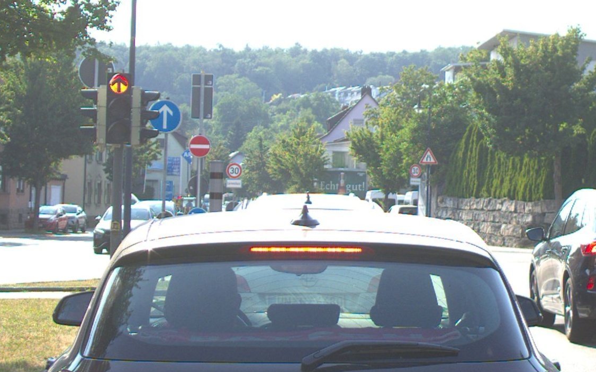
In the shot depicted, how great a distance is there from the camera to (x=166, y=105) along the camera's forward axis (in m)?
32.4

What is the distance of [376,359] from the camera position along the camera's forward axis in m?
4.97

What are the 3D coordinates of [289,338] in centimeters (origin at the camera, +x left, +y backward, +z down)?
(3, -543, 45)

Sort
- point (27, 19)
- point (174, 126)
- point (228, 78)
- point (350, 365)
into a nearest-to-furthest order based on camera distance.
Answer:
point (350, 365) → point (27, 19) → point (174, 126) → point (228, 78)

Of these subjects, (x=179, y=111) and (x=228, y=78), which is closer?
(x=179, y=111)

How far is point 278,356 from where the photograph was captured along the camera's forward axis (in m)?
5.12

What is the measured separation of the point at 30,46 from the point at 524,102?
4513 cm

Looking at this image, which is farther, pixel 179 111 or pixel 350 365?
pixel 179 111

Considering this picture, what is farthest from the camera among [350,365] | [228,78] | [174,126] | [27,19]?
[228,78]

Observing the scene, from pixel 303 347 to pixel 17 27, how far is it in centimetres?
1213

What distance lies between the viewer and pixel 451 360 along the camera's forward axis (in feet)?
17.2

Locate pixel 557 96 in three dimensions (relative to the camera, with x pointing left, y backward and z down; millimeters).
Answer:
(-8685, -60860, -2979)

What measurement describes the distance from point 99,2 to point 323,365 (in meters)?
12.6

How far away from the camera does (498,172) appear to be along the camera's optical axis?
7598 centimetres

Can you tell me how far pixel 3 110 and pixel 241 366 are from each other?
73334mm

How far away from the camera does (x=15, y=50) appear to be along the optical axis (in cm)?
1793

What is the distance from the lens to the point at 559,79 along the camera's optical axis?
6051 cm

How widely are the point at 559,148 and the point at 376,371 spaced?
57.2 meters

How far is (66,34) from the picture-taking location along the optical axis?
1696 cm

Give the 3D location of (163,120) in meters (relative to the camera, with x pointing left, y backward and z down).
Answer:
(2.42, -32.54, -1.17)

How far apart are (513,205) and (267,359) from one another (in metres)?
67.1

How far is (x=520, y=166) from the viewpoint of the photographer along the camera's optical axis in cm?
7199
